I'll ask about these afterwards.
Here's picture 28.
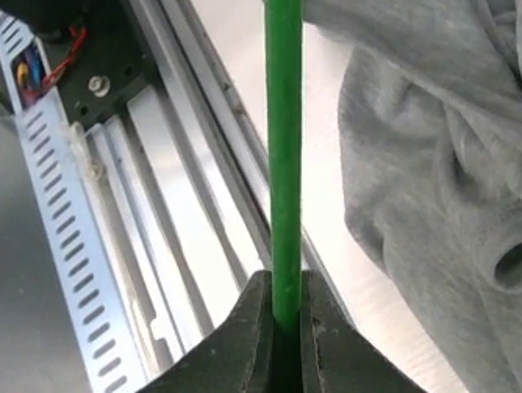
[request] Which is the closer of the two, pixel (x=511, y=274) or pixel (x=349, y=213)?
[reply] Pixel (x=511, y=274)
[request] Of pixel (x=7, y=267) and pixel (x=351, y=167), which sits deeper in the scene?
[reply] Pixel (x=7, y=267)
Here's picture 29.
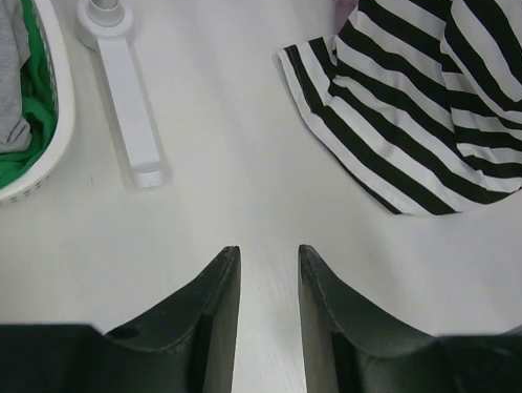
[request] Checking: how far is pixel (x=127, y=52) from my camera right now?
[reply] ~0.417 m
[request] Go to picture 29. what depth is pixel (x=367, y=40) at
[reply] ~0.461 m
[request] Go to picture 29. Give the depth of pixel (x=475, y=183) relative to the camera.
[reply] ~0.470 m
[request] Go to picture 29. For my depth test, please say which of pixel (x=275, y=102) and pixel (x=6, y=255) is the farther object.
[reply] Pixel (x=275, y=102)
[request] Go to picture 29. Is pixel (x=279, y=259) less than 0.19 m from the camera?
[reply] No
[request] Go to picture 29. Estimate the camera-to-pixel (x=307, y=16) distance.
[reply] ~0.526 m
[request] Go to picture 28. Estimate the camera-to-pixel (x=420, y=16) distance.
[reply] ~0.244 m
